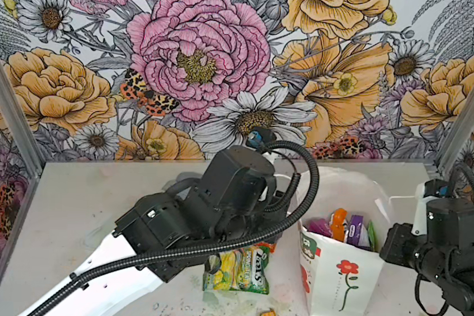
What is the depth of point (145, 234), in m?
0.428
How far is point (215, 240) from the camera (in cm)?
45.3
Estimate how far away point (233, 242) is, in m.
0.412
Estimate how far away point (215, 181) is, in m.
0.450
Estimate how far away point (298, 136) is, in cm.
120.9
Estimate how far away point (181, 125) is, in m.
1.168
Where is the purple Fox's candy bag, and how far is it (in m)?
(353, 228), 0.857 m
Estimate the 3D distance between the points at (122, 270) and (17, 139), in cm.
90.5
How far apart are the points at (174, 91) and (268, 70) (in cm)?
24.3
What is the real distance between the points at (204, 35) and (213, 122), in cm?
24.9
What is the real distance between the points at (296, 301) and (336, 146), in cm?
50.6
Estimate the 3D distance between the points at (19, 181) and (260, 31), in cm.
75.0
